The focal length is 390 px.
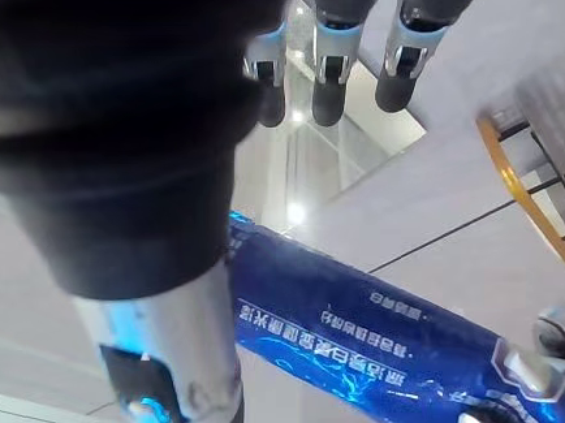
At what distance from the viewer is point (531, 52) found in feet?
1.408

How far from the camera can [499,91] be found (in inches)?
18.24

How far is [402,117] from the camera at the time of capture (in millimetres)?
488

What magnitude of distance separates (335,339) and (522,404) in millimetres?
55

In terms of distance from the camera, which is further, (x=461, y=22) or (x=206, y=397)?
(x=461, y=22)

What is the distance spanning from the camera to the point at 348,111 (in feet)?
1.565

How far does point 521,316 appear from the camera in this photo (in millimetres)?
839

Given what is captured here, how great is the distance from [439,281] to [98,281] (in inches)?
29.97

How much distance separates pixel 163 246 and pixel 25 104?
0.030 meters

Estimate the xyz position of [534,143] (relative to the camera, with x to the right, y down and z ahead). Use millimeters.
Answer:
(324, -87, 517)

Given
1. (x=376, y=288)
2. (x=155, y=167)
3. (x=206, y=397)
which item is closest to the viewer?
(x=155, y=167)

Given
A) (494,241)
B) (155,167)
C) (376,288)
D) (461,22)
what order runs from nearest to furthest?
(155,167)
(376,288)
(461,22)
(494,241)

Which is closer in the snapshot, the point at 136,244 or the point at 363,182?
the point at 136,244

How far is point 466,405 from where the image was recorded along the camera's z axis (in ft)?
0.377

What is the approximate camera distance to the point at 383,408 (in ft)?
0.395

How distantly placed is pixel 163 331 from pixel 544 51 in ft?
1.648

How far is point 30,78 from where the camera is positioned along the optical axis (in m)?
0.048

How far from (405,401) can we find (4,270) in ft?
2.159

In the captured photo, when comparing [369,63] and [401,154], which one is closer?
[369,63]

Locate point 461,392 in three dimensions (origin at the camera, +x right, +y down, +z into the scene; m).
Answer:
(0.053, 0.054, 0.117)

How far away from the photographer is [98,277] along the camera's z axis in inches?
2.74

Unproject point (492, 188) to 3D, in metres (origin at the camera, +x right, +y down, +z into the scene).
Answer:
(0.302, -0.033, 0.574)
